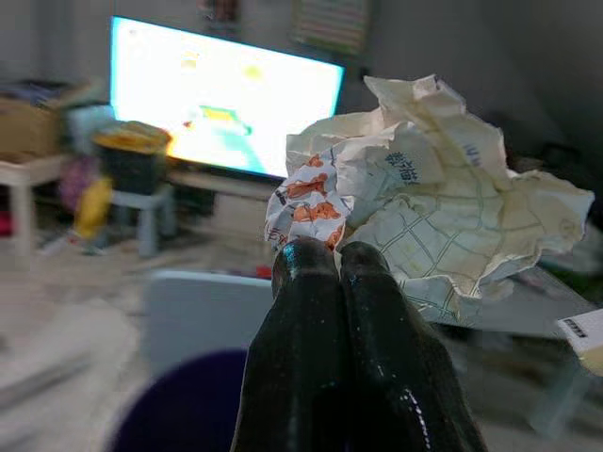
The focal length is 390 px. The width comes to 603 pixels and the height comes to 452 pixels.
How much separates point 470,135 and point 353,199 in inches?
2.22

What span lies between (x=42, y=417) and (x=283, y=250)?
3.801 feet

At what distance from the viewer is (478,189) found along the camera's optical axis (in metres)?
0.15

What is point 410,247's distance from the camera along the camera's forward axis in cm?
14.0

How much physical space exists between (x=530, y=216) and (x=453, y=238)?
0.105 feet

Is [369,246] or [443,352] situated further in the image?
[369,246]

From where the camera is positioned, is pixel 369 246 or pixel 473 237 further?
pixel 473 237

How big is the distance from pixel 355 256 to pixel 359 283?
1.7 centimetres

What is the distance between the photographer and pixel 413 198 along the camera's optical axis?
14.7cm

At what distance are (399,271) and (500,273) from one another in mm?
40

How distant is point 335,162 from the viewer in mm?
138

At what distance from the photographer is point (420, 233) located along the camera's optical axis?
14.3cm

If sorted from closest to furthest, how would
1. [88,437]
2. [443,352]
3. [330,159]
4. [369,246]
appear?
[443,352] < [369,246] < [330,159] < [88,437]

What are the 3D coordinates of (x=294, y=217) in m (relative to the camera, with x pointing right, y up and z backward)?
(-0.003, 0.001, -0.127)

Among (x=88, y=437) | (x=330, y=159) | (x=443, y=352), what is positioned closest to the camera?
(x=443, y=352)

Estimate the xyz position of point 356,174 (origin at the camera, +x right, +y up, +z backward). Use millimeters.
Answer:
(19, 17, -137)

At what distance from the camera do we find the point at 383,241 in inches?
5.35

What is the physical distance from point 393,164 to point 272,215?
0.05 m

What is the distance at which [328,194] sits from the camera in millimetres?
132

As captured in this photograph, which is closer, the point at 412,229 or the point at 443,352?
the point at 443,352

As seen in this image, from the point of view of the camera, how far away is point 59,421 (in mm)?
939

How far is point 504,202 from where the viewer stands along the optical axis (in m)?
0.15

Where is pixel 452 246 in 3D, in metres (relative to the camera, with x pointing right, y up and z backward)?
(0.056, -0.010, -0.144)
